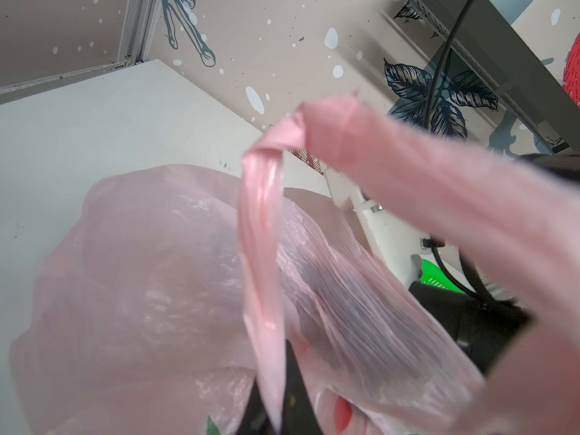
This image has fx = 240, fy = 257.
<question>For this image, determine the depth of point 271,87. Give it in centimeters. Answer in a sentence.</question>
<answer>Seen from the camera, point 271,87 lies at a depth of 56.9 centimeters.</answer>
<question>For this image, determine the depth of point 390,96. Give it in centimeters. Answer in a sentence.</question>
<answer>Seen from the camera, point 390,96 lies at a depth of 57.9 centimeters.</answer>
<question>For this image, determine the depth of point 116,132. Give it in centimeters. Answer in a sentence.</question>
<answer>Seen from the camera, point 116,132 lies at a depth of 32.2 centimeters.</answer>
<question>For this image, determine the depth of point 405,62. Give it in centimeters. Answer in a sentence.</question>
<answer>Seen from the camera, point 405,62 lies at a depth of 54.0 centimeters.</answer>
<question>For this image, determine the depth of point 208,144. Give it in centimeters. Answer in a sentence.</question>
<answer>Seen from the camera, point 208,144 lies at a depth of 43.6 centimeters.</answer>
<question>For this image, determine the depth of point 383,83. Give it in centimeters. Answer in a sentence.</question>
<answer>Seen from the camera, point 383,83 lies at a depth of 56.4 centimeters.</answer>
